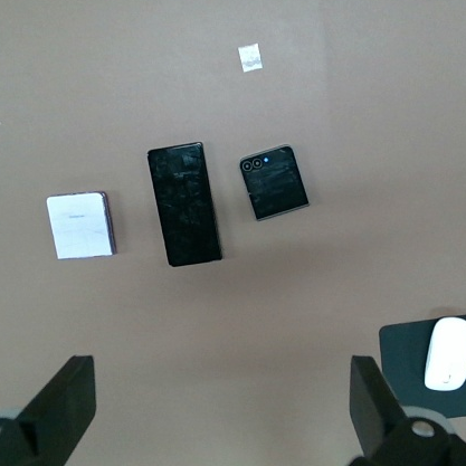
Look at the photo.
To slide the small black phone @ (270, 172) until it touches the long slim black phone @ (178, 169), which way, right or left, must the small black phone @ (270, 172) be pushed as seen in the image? left
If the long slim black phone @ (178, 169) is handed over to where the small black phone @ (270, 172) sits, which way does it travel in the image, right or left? right
